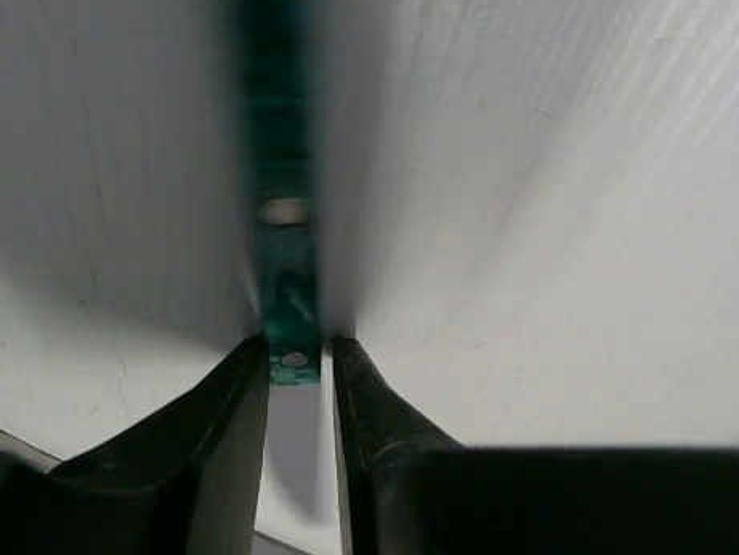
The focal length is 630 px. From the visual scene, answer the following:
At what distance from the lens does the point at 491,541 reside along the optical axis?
3.2cm

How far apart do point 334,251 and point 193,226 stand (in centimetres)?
2.8

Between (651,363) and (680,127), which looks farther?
(651,363)

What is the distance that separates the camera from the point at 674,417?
206mm

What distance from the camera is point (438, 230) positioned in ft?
0.405

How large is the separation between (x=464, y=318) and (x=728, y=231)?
0.057 metres

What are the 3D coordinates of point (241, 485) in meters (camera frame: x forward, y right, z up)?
(0.090, -0.019, -0.030)

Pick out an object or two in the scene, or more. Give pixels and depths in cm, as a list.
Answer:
- teal-handled knife (284,243): 12.1 cm

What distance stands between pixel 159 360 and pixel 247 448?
0.195ft

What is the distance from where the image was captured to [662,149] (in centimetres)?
11.4

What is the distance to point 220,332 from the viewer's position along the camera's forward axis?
0.141m

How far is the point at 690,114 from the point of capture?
109 millimetres

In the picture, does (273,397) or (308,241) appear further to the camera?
(273,397)

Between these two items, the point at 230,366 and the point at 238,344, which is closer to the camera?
the point at 230,366

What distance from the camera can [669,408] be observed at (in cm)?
20.0

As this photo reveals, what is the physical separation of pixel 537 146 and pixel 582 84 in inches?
0.51

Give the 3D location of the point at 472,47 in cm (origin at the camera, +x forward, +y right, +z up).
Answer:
(9.3, 1.5, 3.4)

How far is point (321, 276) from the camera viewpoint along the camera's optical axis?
5.13 inches
